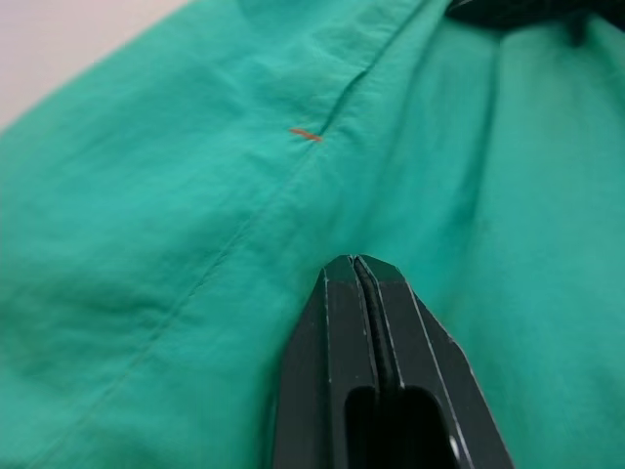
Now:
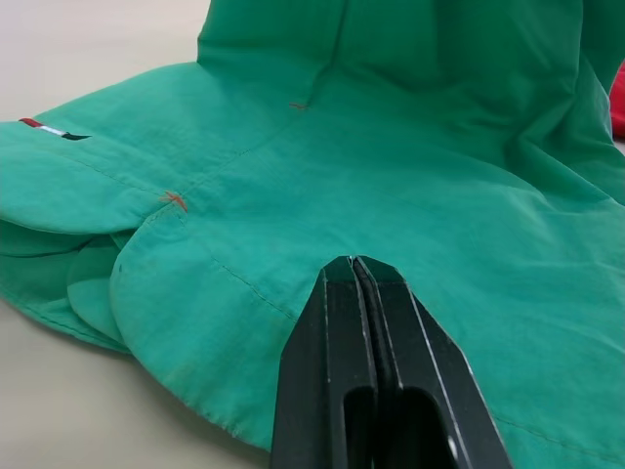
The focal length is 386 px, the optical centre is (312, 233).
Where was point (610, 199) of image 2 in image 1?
out of view
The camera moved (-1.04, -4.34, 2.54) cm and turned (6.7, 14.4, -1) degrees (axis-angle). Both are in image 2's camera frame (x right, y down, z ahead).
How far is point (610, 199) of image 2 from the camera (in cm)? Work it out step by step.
Match in image 1: out of view, so can't triangulate
Estimated depth ≈ 17.9 cm
